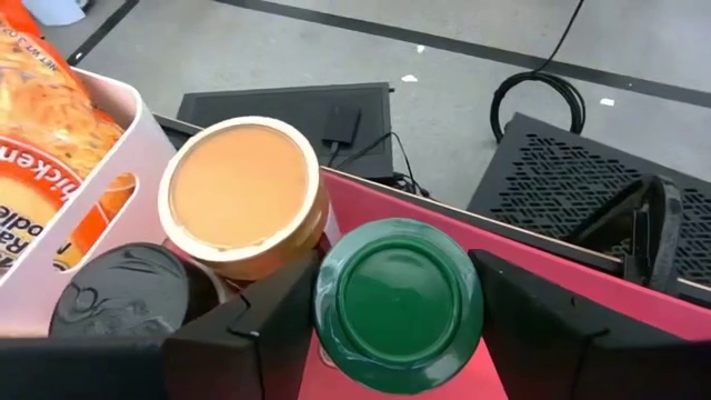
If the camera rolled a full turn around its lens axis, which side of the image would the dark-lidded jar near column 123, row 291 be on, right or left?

left

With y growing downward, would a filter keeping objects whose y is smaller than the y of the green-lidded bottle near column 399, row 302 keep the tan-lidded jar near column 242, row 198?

yes

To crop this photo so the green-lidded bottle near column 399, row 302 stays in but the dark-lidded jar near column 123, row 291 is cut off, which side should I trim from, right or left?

left

